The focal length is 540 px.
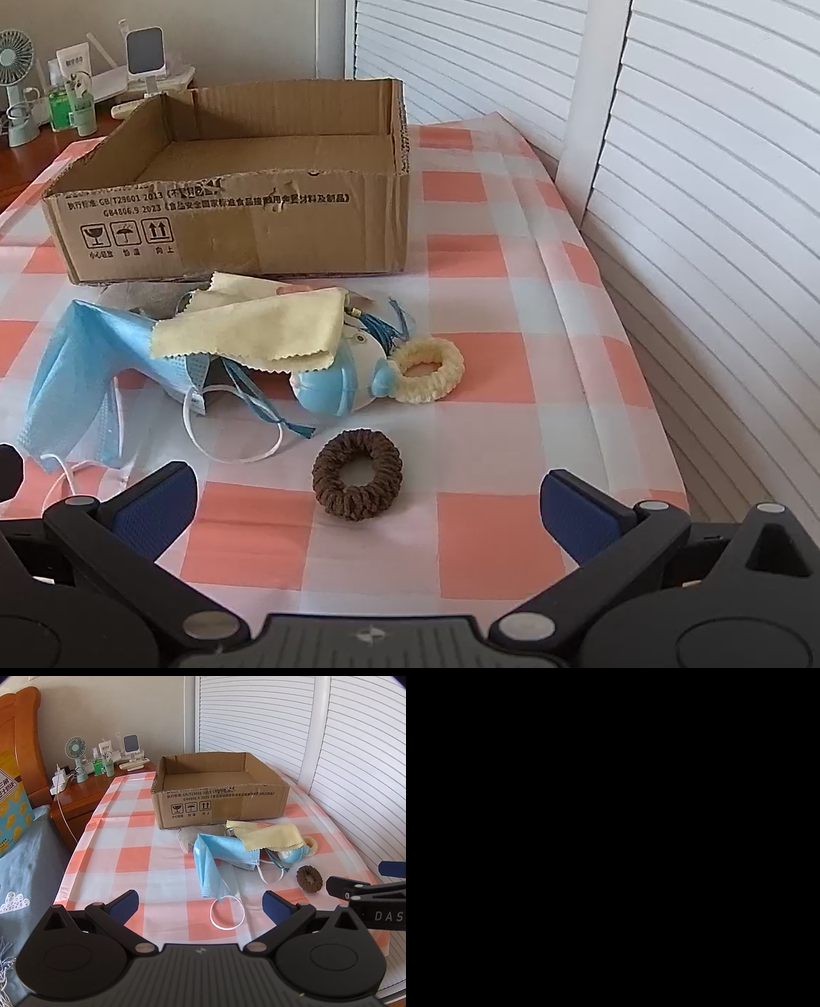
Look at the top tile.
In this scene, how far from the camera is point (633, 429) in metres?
0.271

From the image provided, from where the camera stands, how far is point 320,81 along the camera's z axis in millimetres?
485

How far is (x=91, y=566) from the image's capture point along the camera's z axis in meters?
0.066

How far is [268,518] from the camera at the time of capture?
0.223 meters

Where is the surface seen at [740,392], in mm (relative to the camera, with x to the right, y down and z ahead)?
(260, 44, 361)

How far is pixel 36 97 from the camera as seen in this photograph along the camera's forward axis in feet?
2.310

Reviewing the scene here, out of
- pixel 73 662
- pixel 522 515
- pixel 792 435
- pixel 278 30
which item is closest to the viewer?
pixel 73 662

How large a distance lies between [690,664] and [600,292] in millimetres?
337

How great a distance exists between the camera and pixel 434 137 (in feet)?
1.776

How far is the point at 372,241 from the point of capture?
1.098 ft

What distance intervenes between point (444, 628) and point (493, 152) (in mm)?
522

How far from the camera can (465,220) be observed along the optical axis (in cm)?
41.7

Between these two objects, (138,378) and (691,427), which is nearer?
(138,378)

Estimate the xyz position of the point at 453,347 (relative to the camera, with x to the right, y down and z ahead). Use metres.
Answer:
(0.024, 0.008, 0.292)

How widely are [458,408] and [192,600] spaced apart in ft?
0.720

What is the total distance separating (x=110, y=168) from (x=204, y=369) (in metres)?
0.256

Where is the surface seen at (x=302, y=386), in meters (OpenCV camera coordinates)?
(-0.051, 0.025, 0.248)

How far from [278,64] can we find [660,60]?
90.5 centimetres

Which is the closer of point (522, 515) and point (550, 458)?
point (522, 515)

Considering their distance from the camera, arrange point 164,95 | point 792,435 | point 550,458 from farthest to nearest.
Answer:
point 164,95, point 792,435, point 550,458

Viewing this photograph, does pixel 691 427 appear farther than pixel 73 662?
Yes

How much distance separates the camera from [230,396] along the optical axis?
273 mm

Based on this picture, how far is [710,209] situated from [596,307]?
12.8 cm
